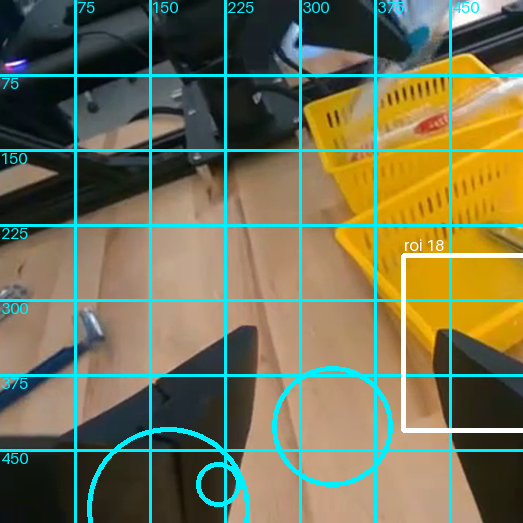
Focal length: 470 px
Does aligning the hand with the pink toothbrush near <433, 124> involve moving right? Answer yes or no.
Yes.
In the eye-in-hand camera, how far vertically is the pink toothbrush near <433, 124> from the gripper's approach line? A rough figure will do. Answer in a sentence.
The gripper's vertical error to the pink toothbrush near <433, 124>, expressed in its own frame, is 3 centimetres up.
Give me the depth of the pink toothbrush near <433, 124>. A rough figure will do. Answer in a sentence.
The estimated depth of the pink toothbrush near <433, 124> from the camera is 36 centimetres.
